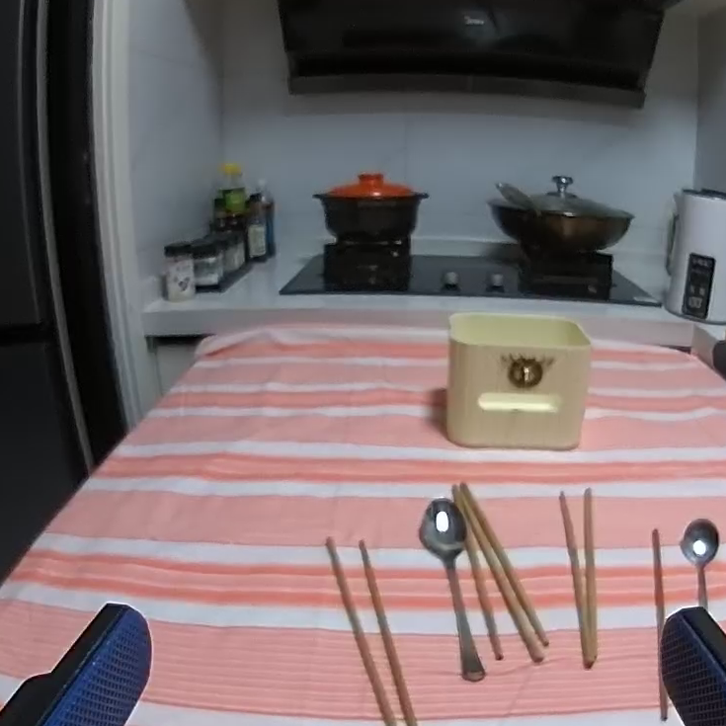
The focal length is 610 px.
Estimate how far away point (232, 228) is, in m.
1.404
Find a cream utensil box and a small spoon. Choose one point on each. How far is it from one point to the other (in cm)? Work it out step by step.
Cream utensil box: at (519, 369), depth ≈ 66.2 cm
Small spoon: at (443, 530), depth ≈ 53.1 cm
Offset across the image ≈ 18.2 cm
Depth offset = 66.2 - 53.1 = 13.1 cm
Distance = sqrt(offset across the image^2 + depth offset^2) = sqrt(18.2^2 + 13.1^2) = 22.4 cm
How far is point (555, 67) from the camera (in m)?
1.247
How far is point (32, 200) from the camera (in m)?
0.915
